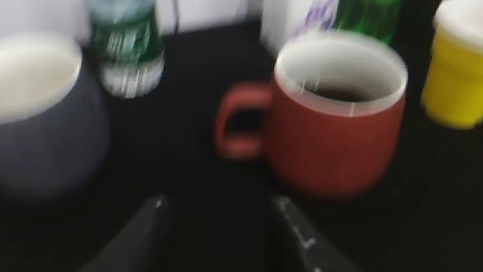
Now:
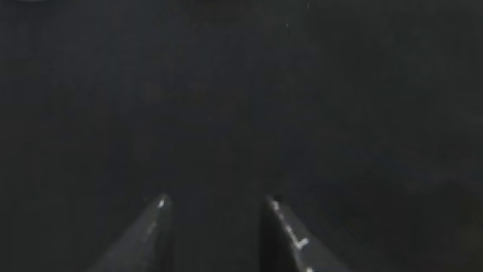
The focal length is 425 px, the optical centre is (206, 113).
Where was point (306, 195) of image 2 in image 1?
out of view
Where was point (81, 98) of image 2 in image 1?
out of view
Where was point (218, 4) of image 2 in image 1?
[337, 217]
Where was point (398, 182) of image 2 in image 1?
out of view
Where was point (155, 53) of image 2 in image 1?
out of view
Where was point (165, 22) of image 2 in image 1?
[247, 256]
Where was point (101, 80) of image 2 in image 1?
out of view
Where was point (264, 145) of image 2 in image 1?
out of view
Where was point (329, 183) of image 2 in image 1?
out of view
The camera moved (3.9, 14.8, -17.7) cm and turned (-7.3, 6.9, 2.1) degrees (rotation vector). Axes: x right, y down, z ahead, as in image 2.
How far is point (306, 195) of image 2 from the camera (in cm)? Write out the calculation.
Same point in image 1: out of view, so can't triangulate
Estimated depth ≈ 32.1 cm
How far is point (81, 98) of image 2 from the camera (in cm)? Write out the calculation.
Same point in image 1: out of view, so can't triangulate
Estimated depth ≈ 37.4 cm
